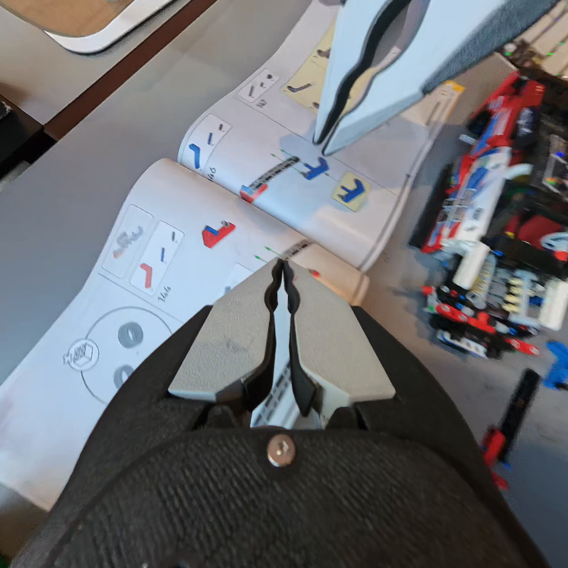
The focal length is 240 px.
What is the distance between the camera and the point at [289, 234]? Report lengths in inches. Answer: 7.3 in.
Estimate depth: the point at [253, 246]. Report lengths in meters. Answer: 0.176 m.
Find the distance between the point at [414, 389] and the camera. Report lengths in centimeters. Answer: 6.6 cm.
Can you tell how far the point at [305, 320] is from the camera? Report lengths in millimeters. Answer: 89 mm.
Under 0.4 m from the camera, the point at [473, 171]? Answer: Yes.
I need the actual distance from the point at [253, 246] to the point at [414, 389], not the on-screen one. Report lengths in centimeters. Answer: 13.7 cm.
